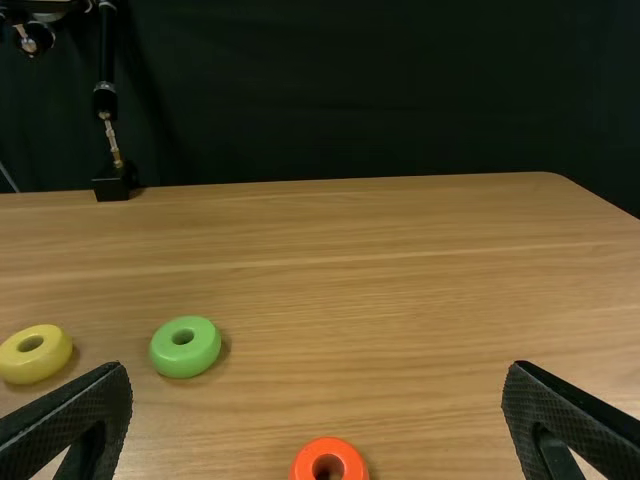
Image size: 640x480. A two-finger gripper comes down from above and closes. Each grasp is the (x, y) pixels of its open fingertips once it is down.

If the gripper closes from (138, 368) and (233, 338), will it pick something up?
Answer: Yes

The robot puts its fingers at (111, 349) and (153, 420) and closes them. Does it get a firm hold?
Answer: No

